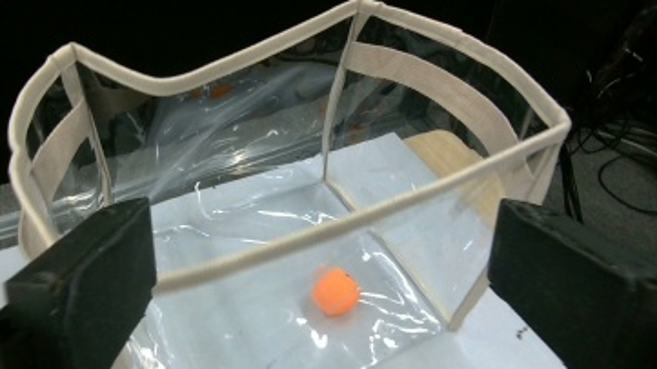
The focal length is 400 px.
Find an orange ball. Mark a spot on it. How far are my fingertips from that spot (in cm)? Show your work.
Where the fingertips would meet: pixel (320, 215), depth ≈ 11.2 cm
Orange ball: pixel (335, 288), depth ≈ 36.0 cm
Forward = object depth - fingertip depth = 36.0 - 11.2 = 24.8 cm
Right of the fingertips ≈ 3.4 cm
Down from the fingertips ≈ 8.1 cm
Straight-line distance = √(forward² + right² + down²) = √(24.8² + 3.4² + 8.1²) = 26.3 cm
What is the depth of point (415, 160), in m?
0.480
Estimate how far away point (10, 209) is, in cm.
123.1
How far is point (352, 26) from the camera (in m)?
0.299
